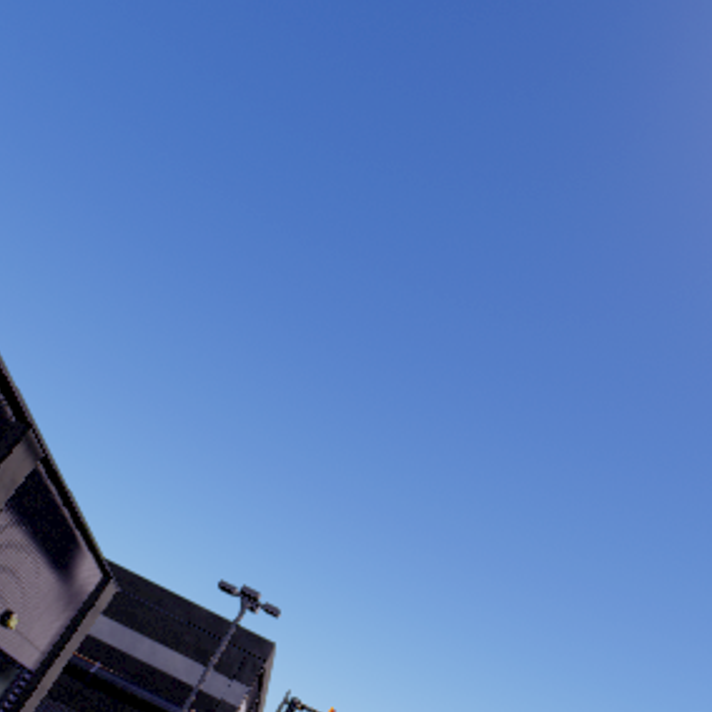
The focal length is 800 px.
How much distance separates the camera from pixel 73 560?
55.1 ft

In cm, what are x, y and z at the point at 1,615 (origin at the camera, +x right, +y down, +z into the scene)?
(-614, 473, 1472)

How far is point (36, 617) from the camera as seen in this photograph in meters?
16.3

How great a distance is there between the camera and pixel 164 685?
37.9 meters

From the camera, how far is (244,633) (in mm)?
39291

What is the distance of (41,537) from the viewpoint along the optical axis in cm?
1480

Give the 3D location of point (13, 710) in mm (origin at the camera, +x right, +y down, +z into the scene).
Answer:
(-7107, 7641, 17243)

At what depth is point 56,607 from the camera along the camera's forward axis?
56.1ft

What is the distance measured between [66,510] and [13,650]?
329cm

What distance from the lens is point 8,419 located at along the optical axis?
472 inches

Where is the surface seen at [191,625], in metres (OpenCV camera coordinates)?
(-7.86, 13.56, 39.50)

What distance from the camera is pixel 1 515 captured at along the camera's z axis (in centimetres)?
1304

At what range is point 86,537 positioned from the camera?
1643cm
